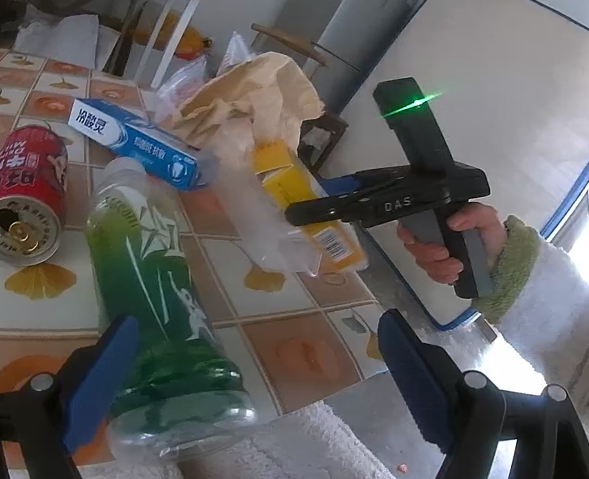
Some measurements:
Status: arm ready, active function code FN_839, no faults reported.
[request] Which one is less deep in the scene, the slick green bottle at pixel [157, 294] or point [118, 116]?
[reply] slick green bottle at pixel [157, 294]
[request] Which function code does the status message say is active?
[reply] FN_839
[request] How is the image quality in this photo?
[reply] The photo is fairly clear and evenly lit, though a little soft and grainy.
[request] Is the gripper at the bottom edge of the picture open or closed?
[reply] Open
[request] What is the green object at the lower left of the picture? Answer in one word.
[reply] Bottle
